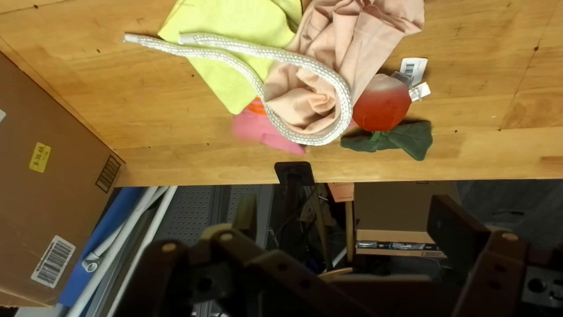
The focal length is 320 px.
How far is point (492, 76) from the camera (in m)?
0.45
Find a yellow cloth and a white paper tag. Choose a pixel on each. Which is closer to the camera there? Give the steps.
Yellow cloth: pixel (255, 21), depth ~ 39.6 cm
White paper tag: pixel (413, 65), depth ~ 44.8 cm
Comparison: 39.6 < 44.8
Answer: yellow cloth
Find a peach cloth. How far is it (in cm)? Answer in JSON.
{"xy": [352, 30], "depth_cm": 35.3}
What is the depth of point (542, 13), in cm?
37.5
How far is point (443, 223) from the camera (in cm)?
14.6
